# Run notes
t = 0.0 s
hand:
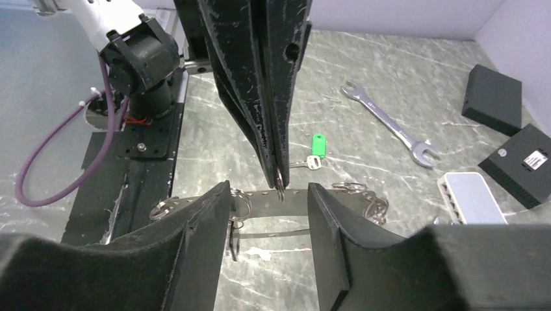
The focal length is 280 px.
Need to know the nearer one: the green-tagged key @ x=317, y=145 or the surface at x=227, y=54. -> surface at x=227, y=54
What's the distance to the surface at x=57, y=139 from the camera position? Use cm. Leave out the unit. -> 41.5
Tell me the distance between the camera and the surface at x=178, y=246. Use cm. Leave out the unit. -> 7.4
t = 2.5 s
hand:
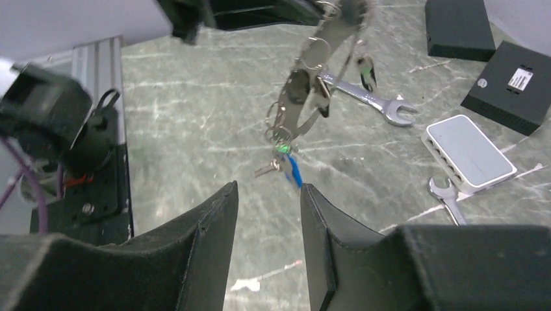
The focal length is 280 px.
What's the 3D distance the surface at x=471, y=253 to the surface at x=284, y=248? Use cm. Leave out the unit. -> 32.6
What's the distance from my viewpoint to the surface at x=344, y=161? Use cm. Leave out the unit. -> 40.0
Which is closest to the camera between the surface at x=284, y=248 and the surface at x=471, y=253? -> surface at x=471, y=253
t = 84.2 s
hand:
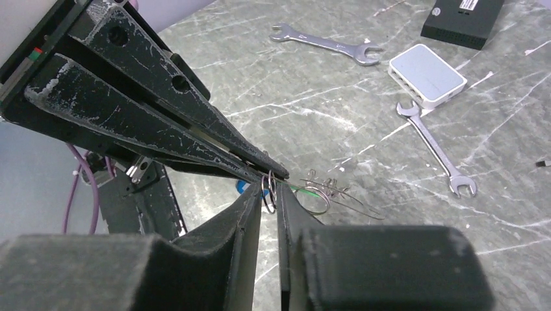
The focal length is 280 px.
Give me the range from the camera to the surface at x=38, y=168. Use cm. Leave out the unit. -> 55.1
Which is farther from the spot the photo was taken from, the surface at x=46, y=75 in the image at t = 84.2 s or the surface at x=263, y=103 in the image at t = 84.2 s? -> surface at x=263, y=103 in the image at t = 84.2 s
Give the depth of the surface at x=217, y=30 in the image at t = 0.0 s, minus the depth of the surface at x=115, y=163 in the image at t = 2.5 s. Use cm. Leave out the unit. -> -28.3
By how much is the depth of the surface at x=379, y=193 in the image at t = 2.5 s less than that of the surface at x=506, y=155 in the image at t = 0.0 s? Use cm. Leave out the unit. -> 11.1
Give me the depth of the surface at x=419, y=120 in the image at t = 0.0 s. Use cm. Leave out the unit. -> 53.7
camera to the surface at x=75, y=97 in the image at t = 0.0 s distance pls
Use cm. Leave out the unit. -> 46.1
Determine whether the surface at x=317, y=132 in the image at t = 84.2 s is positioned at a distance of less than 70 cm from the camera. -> Yes
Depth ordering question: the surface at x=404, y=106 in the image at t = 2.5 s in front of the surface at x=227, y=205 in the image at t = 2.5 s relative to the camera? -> No
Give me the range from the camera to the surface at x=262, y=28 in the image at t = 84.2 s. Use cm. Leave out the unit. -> 59.1
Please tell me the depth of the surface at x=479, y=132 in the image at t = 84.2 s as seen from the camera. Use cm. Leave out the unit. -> 41.0
